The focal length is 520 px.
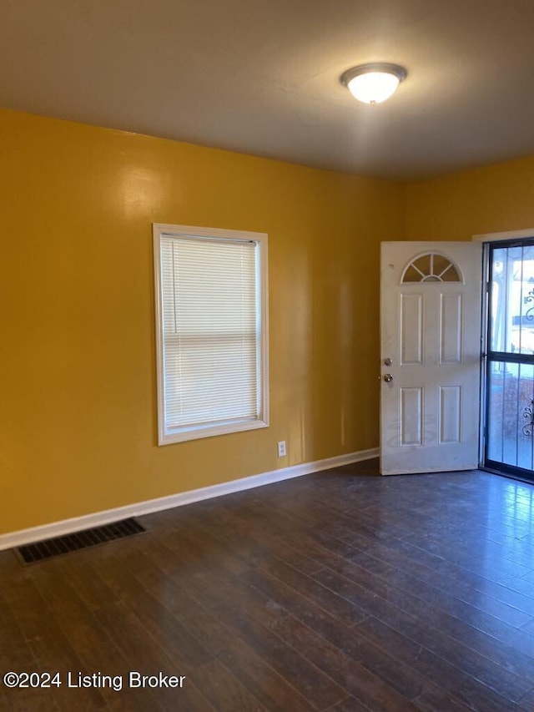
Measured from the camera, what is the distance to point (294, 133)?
357 cm

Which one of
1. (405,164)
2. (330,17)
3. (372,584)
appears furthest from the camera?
(405,164)

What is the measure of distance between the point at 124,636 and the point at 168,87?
2726 millimetres

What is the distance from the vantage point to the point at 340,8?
205 cm

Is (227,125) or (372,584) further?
(227,125)

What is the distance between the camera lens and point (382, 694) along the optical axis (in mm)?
1990

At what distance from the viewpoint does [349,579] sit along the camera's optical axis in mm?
2816

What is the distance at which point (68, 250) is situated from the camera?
3.32 metres

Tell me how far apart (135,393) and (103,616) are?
59.6 inches

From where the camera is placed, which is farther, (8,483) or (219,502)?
(219,502)

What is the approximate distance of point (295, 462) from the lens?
4.54 meters

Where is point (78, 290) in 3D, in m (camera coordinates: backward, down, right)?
(-3.36, -0.42, -1.21)

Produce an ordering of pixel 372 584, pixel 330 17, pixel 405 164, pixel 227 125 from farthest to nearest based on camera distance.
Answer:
pixel 405 164 → pixel 227 125 → pixel 372 584 → pixel 330 17

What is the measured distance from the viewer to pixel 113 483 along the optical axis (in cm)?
359

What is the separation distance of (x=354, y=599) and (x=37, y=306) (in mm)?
2475

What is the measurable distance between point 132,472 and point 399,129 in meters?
2.98

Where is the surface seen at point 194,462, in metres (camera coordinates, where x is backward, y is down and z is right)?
(-3.95, 0.80, -0.55)

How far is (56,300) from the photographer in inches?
129

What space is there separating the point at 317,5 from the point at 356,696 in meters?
2.65

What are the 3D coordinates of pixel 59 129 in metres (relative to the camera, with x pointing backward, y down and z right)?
(-3.24, -1.40, -1.29)

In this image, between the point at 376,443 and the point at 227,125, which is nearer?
the point at 227,125

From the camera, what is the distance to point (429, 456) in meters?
4.57

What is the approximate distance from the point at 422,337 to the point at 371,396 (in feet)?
2.77
